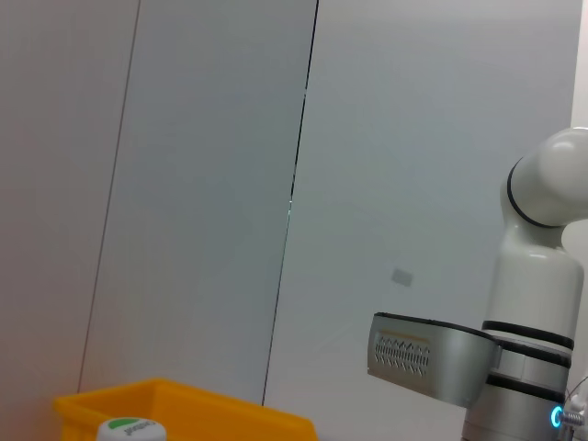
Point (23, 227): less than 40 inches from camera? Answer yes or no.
Yes
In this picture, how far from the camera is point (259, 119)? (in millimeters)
Approx. 806 millimeters
